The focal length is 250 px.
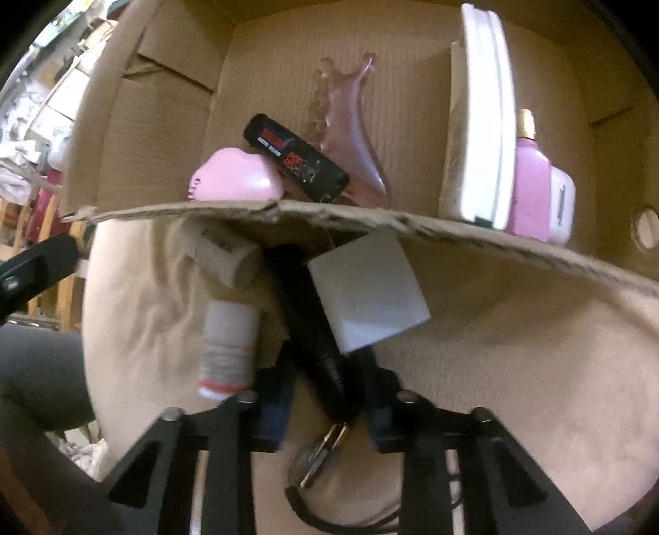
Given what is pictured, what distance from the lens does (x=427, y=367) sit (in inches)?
4.22

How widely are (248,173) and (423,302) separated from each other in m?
0.11

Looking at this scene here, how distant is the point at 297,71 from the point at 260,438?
0.19 meters

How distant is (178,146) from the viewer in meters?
0.12

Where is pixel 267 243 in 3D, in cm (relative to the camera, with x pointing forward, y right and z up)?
(12.9, -3.2, 2.2)

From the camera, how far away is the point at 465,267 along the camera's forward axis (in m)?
0.11

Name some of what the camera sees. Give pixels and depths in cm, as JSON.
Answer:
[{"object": "black flashlight", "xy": [311, 324], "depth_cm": 10.7}, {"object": "small white bottle", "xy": [229, 350], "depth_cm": 10.8}, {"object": "pink bottle", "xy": [529, 193], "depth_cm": 7.6}, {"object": "white cube", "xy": [366, 292], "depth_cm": 9.9}]

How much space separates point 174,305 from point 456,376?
0.17m

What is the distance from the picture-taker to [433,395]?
104 mm

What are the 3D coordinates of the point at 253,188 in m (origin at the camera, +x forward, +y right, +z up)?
(0.121, -0.039, 0.050)

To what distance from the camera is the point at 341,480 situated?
106 millimetres

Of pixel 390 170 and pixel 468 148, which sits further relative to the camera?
pixel 390 170

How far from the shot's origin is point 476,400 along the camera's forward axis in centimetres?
9.8

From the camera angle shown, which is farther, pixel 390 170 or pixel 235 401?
pixel 390 170

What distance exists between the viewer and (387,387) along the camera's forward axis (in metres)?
0.09

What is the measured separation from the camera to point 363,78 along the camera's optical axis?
0.11 metres

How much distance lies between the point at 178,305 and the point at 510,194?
7.32 inches
